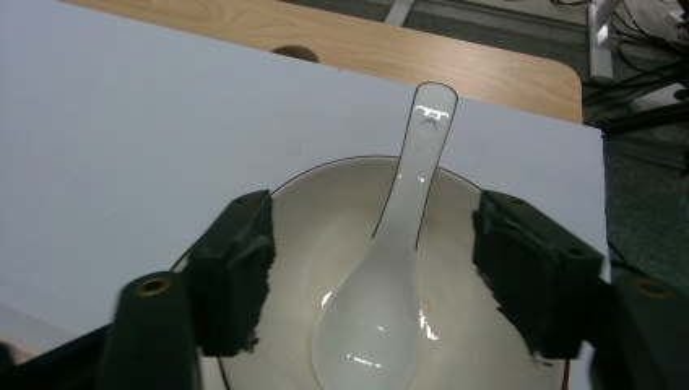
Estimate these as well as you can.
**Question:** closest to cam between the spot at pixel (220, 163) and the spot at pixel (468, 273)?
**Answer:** spot at pixel (468, 273)

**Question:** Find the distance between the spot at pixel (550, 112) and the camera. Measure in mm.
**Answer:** 287

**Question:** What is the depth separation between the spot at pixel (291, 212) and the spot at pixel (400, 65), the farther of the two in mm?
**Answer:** 168

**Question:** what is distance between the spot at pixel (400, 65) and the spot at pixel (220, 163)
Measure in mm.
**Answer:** 180

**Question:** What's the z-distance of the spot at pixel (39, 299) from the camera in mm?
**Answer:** 186

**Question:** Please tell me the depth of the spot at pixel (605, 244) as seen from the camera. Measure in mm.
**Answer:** 205

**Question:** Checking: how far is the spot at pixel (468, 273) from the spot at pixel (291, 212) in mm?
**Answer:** 81

